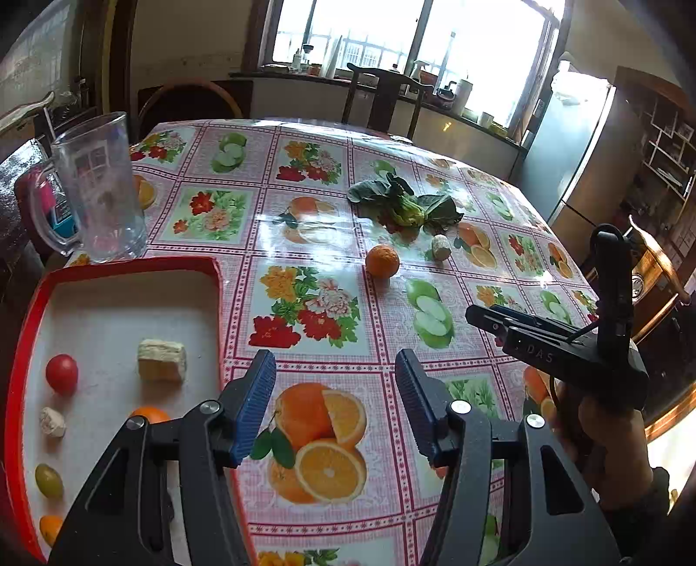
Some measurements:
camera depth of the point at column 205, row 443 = 5.8 centimetres
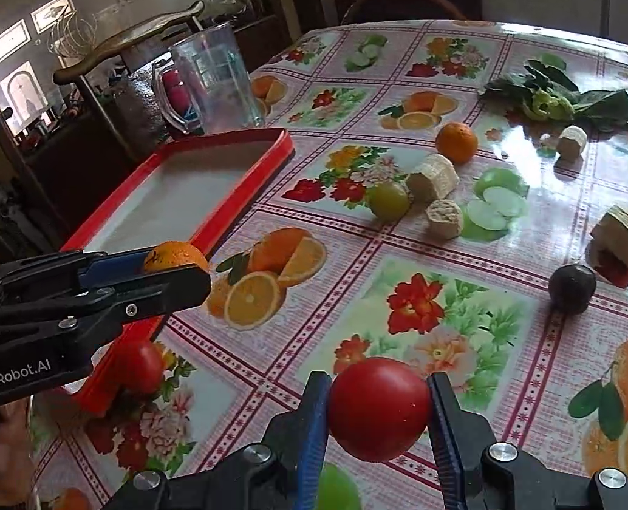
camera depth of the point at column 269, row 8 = 144.0 centimetres
